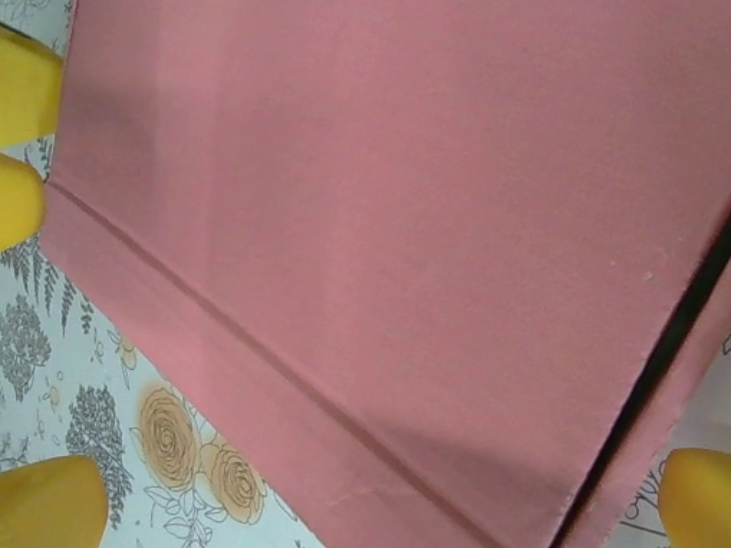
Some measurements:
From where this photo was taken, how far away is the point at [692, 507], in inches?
The camera is 3.4 inches from the point at [692, 507].
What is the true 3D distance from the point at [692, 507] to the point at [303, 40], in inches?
I get 4.3 inches.
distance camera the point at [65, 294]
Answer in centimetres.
It's about 26.0 centimetres away.
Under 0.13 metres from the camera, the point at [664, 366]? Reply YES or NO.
YES
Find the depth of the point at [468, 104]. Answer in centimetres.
Roughly 9.3 centimetres from the viewpoint.
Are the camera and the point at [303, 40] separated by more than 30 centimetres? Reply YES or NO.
NO
